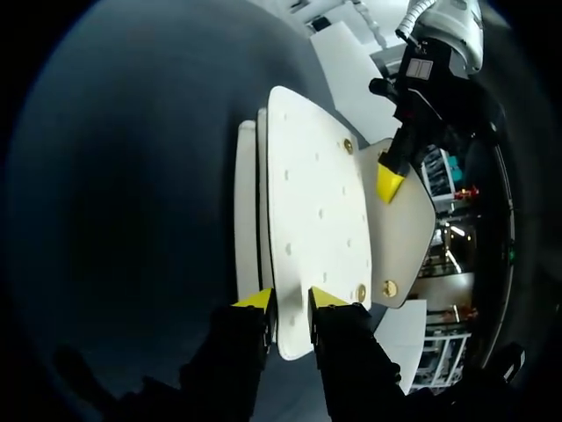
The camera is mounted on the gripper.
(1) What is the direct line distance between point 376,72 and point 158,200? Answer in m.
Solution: 0.494 m.
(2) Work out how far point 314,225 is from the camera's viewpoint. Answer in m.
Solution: 0.137 m.
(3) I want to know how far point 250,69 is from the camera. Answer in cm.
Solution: 18.3 cm.
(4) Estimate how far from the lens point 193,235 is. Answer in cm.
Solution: 11.9 cm.
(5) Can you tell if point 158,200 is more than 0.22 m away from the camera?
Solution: No.
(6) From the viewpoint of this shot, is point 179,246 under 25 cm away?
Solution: Yes.
